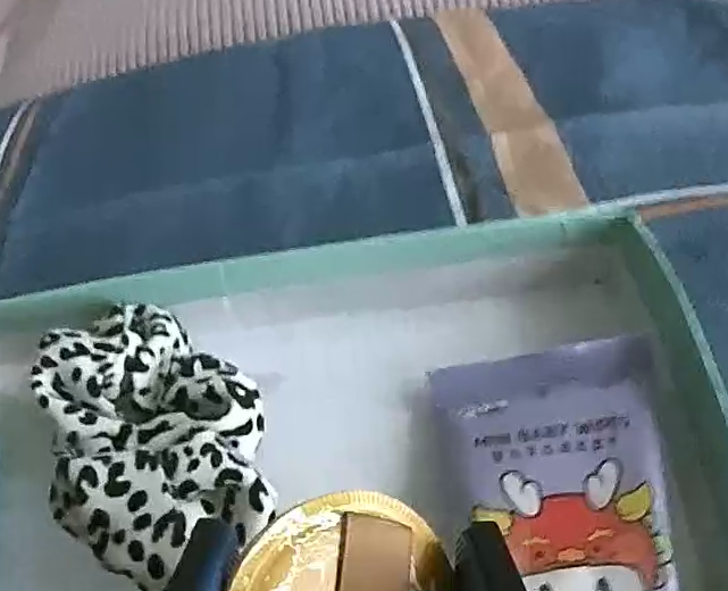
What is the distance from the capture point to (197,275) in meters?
0.200

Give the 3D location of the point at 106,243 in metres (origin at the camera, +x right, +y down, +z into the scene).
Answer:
(-0.095, -0.020, 0.246)

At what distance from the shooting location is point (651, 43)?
290mm

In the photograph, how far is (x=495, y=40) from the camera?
1.010ft

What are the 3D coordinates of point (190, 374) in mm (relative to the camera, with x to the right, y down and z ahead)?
(-45, 20, 178)

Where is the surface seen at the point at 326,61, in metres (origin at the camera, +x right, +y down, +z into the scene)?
(-0.017, -0.108, 0.309)

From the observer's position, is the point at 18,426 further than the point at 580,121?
No

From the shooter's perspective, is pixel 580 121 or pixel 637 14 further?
pixel 637 14

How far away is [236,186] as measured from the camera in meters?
0.257

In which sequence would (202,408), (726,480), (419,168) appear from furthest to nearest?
(419,168) → (202,408) → (726,480)

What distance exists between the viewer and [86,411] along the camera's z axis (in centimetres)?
16.7

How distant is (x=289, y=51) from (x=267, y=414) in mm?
195

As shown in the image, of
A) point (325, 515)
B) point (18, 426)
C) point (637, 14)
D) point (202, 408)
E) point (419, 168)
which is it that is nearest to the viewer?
point (325, 515)

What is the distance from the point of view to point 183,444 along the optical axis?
151 mm

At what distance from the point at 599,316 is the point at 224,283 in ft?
0.362

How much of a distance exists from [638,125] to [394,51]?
117 millimetres

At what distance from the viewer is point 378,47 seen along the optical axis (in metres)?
0.314

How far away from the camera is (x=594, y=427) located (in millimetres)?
165

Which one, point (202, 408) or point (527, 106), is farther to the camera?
point (527, 106)

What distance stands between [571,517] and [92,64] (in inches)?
13.95

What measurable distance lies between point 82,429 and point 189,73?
21.0 cm

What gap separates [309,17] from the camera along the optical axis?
35.7cm

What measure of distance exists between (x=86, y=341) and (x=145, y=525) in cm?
6.6
